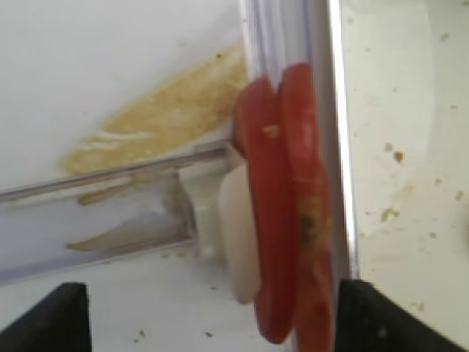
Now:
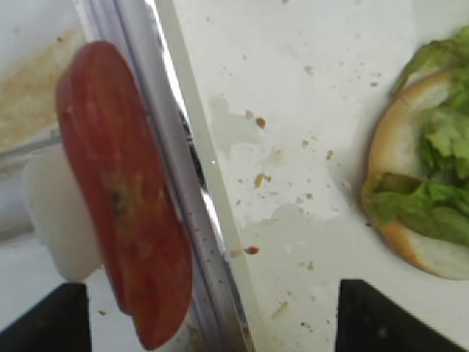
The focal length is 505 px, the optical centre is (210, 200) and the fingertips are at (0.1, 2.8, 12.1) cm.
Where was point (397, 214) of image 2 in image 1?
out of view
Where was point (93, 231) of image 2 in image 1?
[259, 253]
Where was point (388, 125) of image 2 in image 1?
out of view
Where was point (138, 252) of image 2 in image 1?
[315, 279]
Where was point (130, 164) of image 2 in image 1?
[322, 190]
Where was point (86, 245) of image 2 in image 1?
[251, 266]
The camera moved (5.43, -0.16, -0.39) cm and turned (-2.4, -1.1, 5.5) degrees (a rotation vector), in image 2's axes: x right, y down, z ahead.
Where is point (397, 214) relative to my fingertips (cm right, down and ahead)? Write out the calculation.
Match in image 1: out of view, so can't triangulate
Depth ≈ 18.9 cm
Right of the camera = (x − centre x) × depth / focal length = (397 − 210) × 18.9 / 505 = 7.0 cm
Down from the camera = (y − centre y) × depth / focal length = (214 − 200) × 18.9 / 505 = 0.5 cm
From the fingertips = (right, down, depth) − fingertips = (7.0, 0.5, 18.9) − (0.1, 2.8, 12.1) = (6.9, -2.3, 6.8) cm
Is that point where the fingertips would close? no
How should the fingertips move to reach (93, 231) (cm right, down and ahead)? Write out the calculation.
Match in image 1: (259, 253)
Lens distortion: small
Without the rotation = (259, 253) rotated by (2.4, 1.1, -5.5) degrees = (272, 226)
Shift in x = 272 − 93 = 179 px
Pixels from centre = 272 − 210 = 62 px
Depth = (focal length × move right − pixels from centre × move ahead) / shift = (505 × 5.43 − 62 × (-0.39)) / 179 = (2742.15 − (-24.18)) / 179 = 2766.33 / 179 = 15.5 cm
Right of the camera = (x − centre x) × depth / focal length = (93 − 210) × 15.5 / 505 = -3.6 cm
Down from the camera = (y − centre y) × depth / focal length = (231 − 200) × 15.5 / 505 = 1.0 cm
From the fingertips = (right, down, depth) − fingertips = (-3.6, 1.0, 15.5) − (0.1, 2.8, 12.1) = (-3.7, -1.8, 3.4) cm
Is that point where the fingertips would close? no
